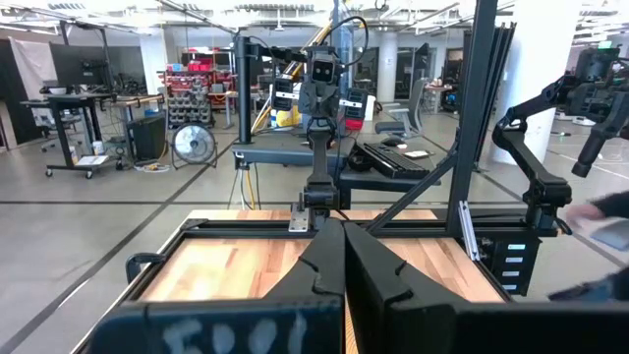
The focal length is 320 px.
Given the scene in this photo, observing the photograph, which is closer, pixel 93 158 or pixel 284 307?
pixel 284 307

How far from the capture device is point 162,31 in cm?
332.6

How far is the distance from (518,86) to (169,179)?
313.0 cm

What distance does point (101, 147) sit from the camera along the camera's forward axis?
10.246 ft

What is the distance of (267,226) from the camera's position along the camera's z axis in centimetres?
83.0

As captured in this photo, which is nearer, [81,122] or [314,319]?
[314,319]

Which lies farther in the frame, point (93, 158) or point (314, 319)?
point (93, 158)

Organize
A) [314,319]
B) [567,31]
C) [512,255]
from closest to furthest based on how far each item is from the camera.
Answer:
[314,319] < [512,255] < [567,31]

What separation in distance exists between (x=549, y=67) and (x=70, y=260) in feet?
11.652

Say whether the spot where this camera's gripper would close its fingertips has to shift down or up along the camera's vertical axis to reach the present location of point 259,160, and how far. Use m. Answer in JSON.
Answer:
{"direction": "up", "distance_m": 0.079}

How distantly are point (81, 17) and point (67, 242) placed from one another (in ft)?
8.189

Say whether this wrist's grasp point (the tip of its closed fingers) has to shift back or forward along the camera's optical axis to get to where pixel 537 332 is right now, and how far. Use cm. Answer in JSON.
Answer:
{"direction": "back", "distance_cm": 7.3}

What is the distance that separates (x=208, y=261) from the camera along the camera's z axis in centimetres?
71.3

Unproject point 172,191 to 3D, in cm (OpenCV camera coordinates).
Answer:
(-128.2, 9.7, 281.2)

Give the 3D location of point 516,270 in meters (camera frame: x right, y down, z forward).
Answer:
(0.475, 0.216, 0.752)

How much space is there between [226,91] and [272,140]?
2301 mm

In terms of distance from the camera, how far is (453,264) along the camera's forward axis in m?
0.675

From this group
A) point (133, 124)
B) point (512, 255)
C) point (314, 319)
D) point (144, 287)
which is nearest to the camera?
point (314, 319)

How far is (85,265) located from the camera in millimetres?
1897

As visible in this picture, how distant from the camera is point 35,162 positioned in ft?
11.561

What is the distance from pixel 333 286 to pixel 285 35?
3.657 meters

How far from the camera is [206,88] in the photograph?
120.52 inches

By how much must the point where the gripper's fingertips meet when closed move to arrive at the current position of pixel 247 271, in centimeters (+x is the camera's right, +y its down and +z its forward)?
(-15.8, 17.5, 56.3)

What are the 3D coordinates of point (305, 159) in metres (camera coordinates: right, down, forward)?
(-0.036, -0.061, 0.948)

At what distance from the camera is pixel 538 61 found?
92.41 inches

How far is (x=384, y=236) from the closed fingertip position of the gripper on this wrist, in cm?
69.5

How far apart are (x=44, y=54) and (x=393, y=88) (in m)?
3.459
